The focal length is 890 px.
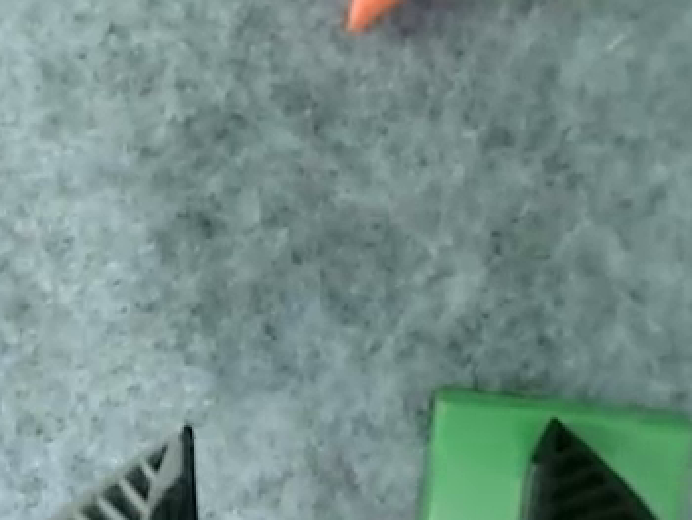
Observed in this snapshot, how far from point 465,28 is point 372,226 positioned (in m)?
0.027

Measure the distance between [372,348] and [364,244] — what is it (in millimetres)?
15

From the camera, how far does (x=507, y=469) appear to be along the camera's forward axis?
0.124 meters

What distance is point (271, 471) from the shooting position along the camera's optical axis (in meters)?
0.130

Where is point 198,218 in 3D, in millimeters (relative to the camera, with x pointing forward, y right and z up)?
(121, -20, 6)

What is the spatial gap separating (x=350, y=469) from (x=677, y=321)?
0.049 metres

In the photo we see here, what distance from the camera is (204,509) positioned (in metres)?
0.131

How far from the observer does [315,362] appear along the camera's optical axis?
126 mm

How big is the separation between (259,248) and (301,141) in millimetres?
15

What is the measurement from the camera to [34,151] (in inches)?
4.72

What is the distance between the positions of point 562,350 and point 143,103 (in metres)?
0.066

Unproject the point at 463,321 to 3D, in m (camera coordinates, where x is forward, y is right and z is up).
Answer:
(0.124, 0.016, -0.008)

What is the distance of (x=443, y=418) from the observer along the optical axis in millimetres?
123

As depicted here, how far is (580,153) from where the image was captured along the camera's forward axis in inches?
4.68

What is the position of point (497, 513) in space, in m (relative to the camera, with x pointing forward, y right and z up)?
(0.126, 0.022, -0.036)

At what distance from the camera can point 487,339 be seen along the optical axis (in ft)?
0.407

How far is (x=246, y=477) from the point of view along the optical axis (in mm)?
130
